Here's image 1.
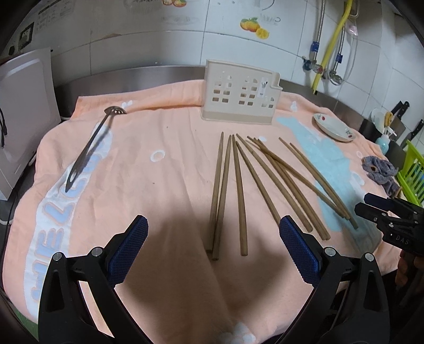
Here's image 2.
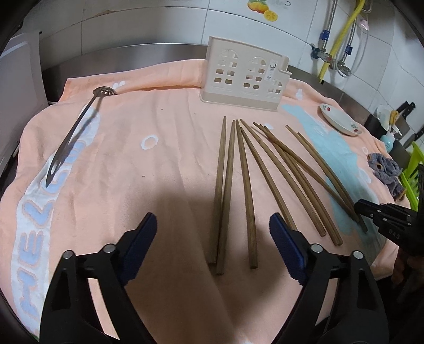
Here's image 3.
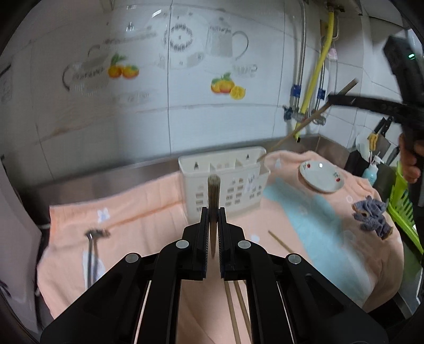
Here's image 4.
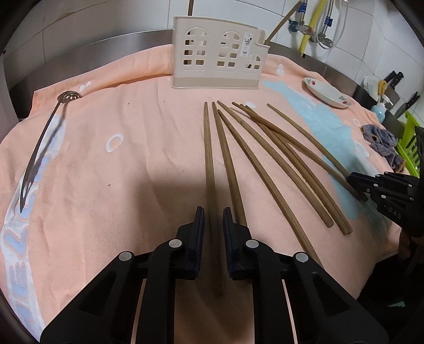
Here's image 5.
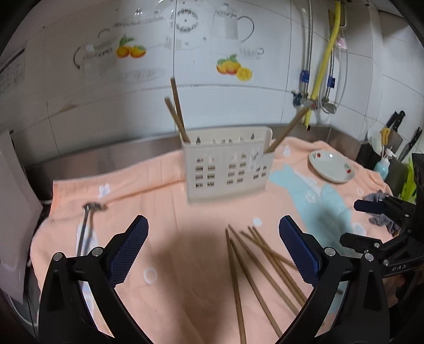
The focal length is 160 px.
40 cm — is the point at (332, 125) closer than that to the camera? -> no
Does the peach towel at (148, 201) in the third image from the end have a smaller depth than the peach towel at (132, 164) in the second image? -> no
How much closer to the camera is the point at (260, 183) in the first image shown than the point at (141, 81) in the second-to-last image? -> 4.6 cm
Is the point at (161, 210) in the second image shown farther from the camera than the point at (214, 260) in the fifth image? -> no
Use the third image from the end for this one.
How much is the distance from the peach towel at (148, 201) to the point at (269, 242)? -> 28.2 cm
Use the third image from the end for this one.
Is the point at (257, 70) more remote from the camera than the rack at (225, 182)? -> yes
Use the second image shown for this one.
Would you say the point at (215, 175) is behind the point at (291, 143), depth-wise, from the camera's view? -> no
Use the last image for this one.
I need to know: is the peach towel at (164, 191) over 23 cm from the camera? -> yes
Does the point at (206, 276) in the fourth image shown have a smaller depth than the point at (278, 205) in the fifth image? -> yes
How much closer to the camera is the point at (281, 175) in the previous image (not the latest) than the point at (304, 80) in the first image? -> 32.0 cm
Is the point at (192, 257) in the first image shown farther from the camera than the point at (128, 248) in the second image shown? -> yes
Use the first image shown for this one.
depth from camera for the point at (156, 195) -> 19.5 cm
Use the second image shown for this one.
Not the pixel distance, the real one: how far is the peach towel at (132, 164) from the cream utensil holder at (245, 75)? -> 26.5 cm
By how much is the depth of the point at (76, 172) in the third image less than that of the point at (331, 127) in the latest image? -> 26.7 cm
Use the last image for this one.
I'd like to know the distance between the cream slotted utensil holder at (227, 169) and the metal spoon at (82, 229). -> 30.7 cm
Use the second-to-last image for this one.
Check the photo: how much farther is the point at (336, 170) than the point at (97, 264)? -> 10.6 cm
